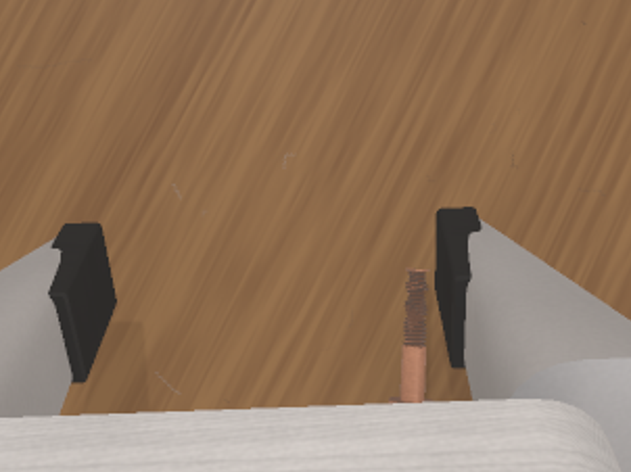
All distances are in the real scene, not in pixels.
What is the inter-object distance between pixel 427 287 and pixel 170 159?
0.06 meters

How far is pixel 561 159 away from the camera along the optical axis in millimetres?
169

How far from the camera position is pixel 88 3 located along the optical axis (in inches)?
6.87

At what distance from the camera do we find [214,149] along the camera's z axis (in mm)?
172

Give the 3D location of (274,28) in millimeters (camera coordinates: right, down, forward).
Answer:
(-9, -45, 173)

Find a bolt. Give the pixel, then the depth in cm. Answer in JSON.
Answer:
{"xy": [414, 341], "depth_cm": 16.3}

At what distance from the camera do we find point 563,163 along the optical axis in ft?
0.56

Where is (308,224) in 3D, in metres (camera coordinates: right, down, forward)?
(-0.002, -0.002, 0.171)

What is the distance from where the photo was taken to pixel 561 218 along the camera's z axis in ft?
0.55

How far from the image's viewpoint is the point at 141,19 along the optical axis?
0.570ft

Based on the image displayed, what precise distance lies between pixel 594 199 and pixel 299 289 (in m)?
0.07

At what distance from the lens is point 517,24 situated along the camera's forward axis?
0.17m

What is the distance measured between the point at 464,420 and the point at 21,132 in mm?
123

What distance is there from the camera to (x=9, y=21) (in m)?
0.17
